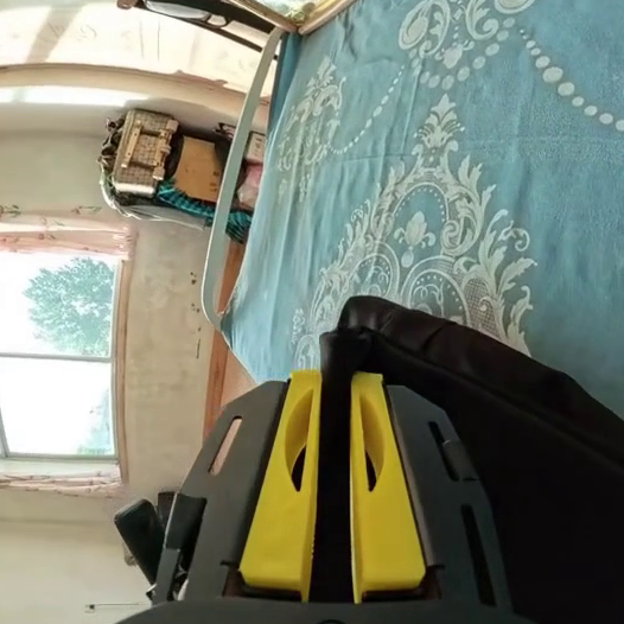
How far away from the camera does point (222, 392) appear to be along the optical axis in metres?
3.940

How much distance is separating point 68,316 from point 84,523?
2901 millimetres

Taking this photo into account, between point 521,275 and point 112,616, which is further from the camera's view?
point 112,616

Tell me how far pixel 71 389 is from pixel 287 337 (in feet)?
13.370

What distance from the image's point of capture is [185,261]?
3.508m

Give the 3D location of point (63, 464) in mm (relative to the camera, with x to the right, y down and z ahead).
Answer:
(-3404, 1833, 3441)

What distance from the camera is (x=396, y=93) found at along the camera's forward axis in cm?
48.8

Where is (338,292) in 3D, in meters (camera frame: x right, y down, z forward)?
(0.043, -0.033, 0.554)

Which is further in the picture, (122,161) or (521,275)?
(122,161)

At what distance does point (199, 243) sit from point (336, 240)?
3.246 m

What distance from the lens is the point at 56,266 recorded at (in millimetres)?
3003

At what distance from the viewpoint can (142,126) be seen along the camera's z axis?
7.049 ft

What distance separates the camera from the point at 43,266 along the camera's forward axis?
2.943 meters

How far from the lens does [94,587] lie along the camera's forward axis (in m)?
2.660

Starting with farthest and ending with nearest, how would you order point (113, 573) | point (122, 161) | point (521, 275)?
point (113, 573) → point (122, 161) → point (521, 275)

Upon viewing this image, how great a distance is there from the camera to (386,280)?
1.494 feet

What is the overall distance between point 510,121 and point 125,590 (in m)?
5.062

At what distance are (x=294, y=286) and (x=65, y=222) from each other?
3275 millimetres

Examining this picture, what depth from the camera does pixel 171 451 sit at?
154.45 inches

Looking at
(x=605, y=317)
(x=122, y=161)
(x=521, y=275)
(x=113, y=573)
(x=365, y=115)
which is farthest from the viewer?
(x=113, y=573)

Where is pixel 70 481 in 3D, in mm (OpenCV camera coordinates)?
(-3206, 1988, 3292)

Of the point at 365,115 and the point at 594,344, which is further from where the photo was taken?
the point at 365,115

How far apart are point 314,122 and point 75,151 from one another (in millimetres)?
3201
